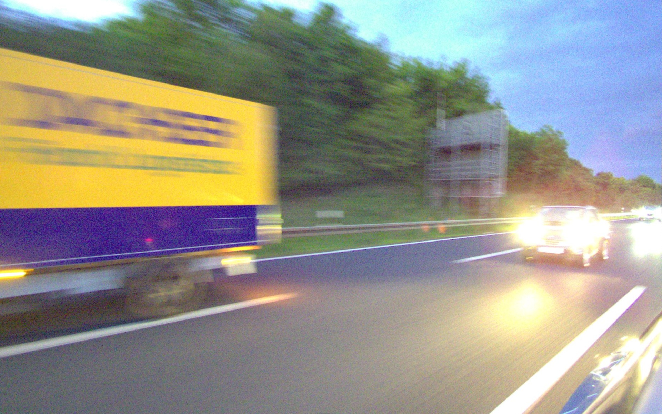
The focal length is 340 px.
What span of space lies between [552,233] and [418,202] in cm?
1537

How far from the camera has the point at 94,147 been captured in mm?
3893

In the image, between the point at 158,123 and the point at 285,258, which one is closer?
the point at 158,123

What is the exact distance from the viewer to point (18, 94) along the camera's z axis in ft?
11.3

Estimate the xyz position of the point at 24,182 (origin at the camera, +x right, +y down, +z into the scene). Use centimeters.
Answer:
(-309, -20, 350)

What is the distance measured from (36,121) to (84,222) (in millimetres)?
1101

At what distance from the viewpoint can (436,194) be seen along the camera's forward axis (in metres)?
28.0

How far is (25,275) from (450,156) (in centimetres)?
2629

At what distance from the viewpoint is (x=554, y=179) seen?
46819 mm

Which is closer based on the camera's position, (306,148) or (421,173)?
(306,148)

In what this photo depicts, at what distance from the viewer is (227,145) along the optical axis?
16.3 ft

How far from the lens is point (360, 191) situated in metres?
21.8

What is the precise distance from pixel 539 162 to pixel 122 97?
42560 millimetres

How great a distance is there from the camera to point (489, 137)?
23.6m

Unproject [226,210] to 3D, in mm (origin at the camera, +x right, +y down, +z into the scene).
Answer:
(-1446, 110, 4958)

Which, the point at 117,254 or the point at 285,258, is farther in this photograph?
the point at 285,258

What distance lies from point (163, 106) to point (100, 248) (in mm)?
1848

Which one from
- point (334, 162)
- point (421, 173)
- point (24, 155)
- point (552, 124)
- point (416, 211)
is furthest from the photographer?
point (552, 124)

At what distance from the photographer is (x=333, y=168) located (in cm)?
1974

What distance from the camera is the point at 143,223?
4.21 m

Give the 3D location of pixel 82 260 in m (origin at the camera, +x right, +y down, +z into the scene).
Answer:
(-2.71, 0.62, 3.80)

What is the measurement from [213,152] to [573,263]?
9113mm

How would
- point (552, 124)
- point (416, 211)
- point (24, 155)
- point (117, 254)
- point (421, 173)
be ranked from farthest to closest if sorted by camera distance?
1. point (552, 124)
2. point (421, 173)
3. point (416, 211)
4. point (117, 254)
5. point (24, 155)
